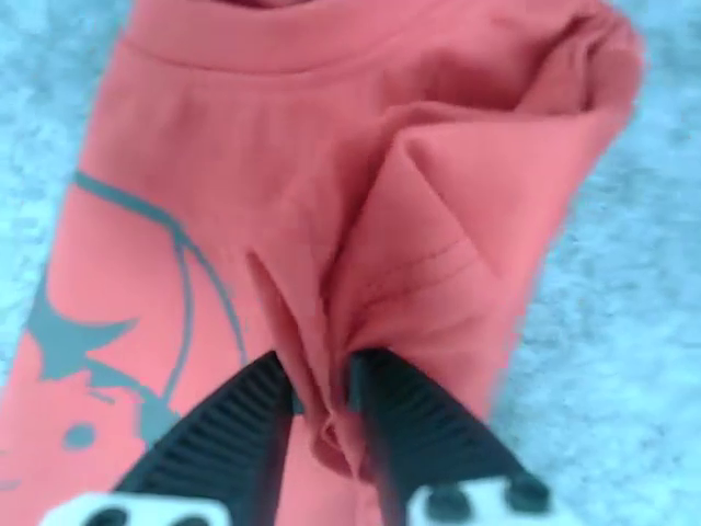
Q1. what is distance of the spot at pixel <514, 436> to the camera
Answer in mm.
A1. ~155 mm

Q2. What's the 3D distance the spot at pixel <60, 298> to the spot at pixel <60, 146> (mm)?
A2. ~43 mm

Q3. I'd like the distance from the camera to the spot at pixel <60, 298>. Answer in mm.
A3. ~140 mm

Q4. In three-dimensional space, how far apart are the spot at pixel <514, 436> and the spot at pixel <688, 361> (mm)?
A4. ~55 mm

Q5. Please report the distance between the lens and the spot at pixel <60, 146>. Answer in mm.
A5. ~139 mm

Q6. How far is the spot at pixel <99, 320> away from the spot at pixel <96, 486> (mm)?
A6. ~57 mm

